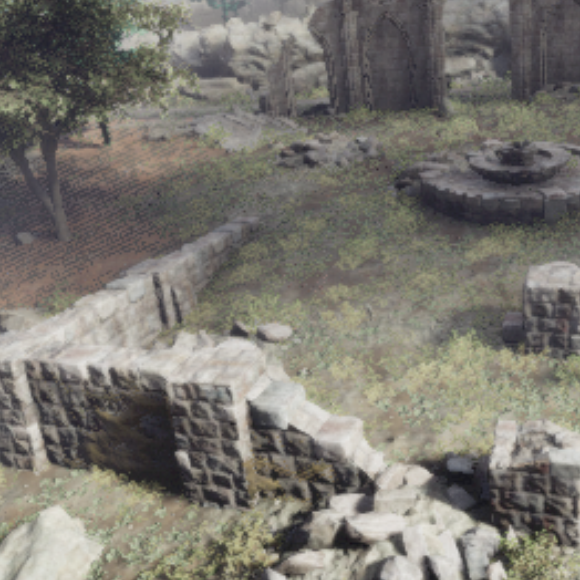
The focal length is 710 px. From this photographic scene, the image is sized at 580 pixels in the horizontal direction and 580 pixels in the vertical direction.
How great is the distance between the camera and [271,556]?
36.4 ft

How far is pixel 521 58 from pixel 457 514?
25834 mm

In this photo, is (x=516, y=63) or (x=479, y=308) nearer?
(x=479, y=308)

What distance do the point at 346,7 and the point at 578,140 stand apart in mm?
13216

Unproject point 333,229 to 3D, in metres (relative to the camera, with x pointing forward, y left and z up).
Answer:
(22.03, -1.40, 1.94)

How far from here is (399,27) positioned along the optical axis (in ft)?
106

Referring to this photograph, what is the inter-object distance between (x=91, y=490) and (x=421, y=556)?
6623 millimetres

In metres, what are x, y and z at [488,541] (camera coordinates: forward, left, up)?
(10.20, -2.88, -3.61)

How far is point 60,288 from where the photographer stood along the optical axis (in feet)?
70.2

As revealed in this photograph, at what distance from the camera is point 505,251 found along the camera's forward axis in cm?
1844

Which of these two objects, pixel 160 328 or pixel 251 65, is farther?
pixel 251 65

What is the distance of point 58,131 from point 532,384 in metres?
17.0

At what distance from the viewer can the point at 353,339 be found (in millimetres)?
16584

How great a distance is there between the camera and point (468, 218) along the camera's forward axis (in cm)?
2086

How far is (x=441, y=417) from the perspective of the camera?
44.7ft

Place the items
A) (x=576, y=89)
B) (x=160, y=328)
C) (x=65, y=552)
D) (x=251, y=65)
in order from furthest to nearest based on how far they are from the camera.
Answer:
(x=251, y=65) → (x=576, y=89) → (x=160, y=328) → (x=65, y=552)

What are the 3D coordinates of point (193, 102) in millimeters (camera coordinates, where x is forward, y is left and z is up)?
(46241, 6171, 12284)

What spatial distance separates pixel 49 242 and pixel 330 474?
16.1 metres

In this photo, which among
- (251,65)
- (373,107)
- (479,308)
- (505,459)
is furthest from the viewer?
(251,65)

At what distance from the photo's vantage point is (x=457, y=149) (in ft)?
87.7

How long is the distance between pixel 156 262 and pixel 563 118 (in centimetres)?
1794

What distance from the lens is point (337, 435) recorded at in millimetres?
11769
